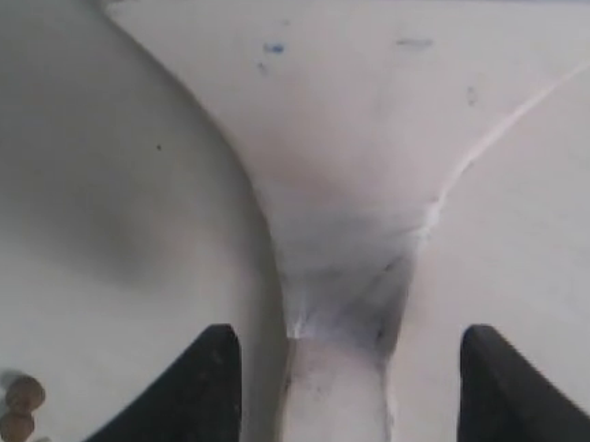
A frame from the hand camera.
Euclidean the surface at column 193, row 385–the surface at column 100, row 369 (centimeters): 6.9
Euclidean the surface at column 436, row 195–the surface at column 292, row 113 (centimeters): 3.2
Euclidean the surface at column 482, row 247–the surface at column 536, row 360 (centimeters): 2.8
